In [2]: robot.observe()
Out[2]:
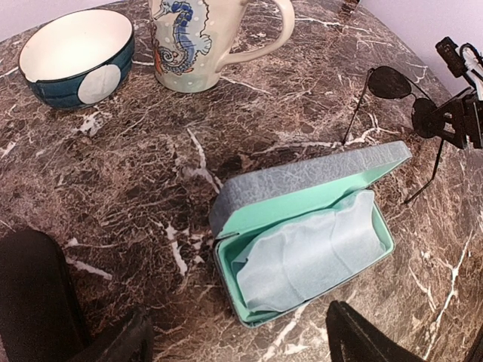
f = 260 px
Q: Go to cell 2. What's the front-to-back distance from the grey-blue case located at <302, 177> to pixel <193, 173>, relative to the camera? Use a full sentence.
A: The depth gap between the grey-blue case located at <302, 177> and the farther pixel <193, 173> is 8.2 centimetres.
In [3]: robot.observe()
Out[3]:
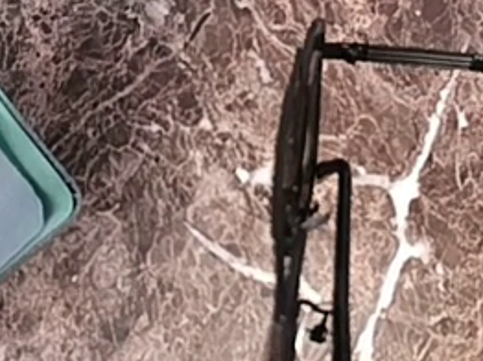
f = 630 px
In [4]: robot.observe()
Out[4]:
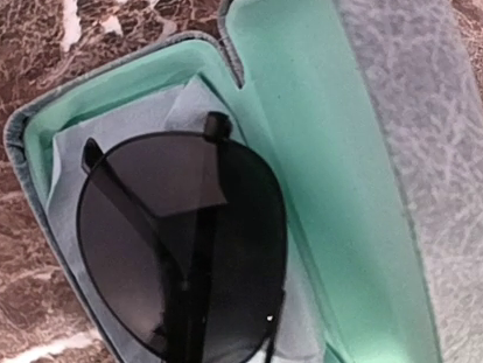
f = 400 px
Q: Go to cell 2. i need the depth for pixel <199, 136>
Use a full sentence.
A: Pixel <199, 136> sits 23.3 centimetres from the camera.
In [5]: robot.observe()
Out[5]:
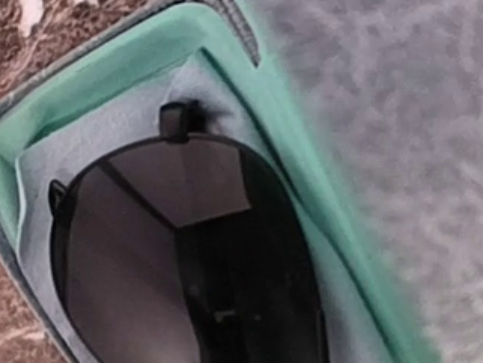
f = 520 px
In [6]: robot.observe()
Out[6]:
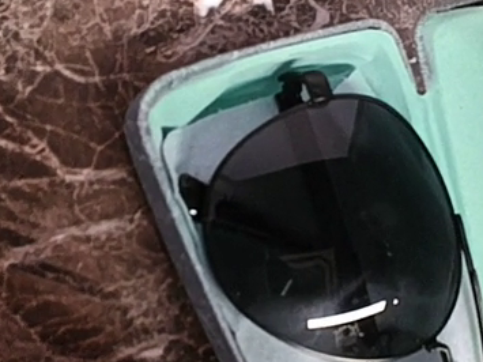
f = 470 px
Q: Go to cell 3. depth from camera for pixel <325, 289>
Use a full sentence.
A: The camera's distance to pixel <325, 289> comes out to 24.8 centimetres.
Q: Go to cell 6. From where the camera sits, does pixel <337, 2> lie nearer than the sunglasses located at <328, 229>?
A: nope
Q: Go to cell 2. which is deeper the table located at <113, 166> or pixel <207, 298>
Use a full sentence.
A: Checking the table located at <113, 166> against pixel <207, 298>, the farther from the camera turns out to be the table located at <113, 166>.
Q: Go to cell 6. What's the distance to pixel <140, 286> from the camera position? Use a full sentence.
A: In camera coordinates, pixel <140, 286> has a depth of 9.3 centimetres.
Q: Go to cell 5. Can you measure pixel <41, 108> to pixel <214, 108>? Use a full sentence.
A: distance from pixel <41, 108> to pixel <214, 108> is roughly 3.7 centimetres
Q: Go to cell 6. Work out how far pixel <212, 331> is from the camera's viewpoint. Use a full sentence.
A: The distance from the camera to pixel <212, 331> is 9.8 centimetres.
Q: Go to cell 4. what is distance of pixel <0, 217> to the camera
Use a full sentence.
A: The camera is separated from pixel <0, 217> by 11.6 centimetres.
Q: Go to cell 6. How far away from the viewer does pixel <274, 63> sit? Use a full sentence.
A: From where the picture was taken, pixel <274, 63> is about 9.2 centimetres away.
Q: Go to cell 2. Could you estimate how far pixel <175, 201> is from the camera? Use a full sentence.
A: The picture puts pixel <175, 201> at a depth of 20.2 centimetres.
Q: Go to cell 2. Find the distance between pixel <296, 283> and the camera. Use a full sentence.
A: Pixel <296, 283> is at a depth of 18.5 centimetres.
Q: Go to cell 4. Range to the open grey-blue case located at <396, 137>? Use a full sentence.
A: Relative to the camera, the open grey-blue case located at <396, 137> sits at a depth of 4.2 centimetres.
